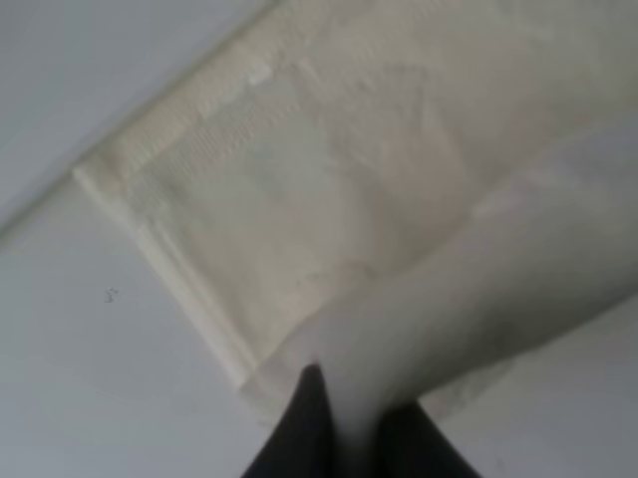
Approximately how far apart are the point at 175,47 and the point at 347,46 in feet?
0.193

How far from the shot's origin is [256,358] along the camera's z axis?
0.199 meters

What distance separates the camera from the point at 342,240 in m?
0.207

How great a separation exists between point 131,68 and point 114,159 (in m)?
0.032

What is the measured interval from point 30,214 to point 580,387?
193 mm

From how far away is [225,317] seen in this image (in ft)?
0.655

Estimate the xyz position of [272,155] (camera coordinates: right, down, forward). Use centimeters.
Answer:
(-1.6, -2.8, 20.9)

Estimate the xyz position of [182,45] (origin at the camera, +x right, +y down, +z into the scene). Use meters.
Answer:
(-0.046, -0.065, 0.209)

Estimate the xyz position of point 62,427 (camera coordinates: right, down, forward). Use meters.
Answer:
(-0.079, 0.059, 0.190)

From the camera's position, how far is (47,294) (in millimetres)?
196

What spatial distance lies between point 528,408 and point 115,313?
5.60 inches

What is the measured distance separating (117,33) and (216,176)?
5.9cm

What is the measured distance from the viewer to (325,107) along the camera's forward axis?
0.688 feet

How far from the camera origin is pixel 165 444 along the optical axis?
190 millimetres

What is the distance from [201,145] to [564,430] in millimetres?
157

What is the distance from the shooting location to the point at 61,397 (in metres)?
0.191

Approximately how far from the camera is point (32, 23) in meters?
0.205

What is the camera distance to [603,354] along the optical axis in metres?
0.213
